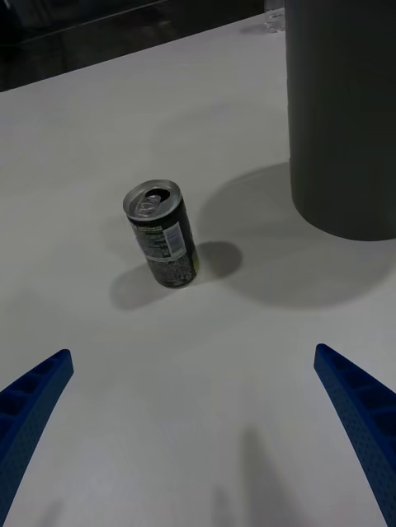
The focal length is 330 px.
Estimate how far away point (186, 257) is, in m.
0.316
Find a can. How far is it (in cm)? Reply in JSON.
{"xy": [162, 234], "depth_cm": 28.1}
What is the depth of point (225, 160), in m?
0.469
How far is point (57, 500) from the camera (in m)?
0.244
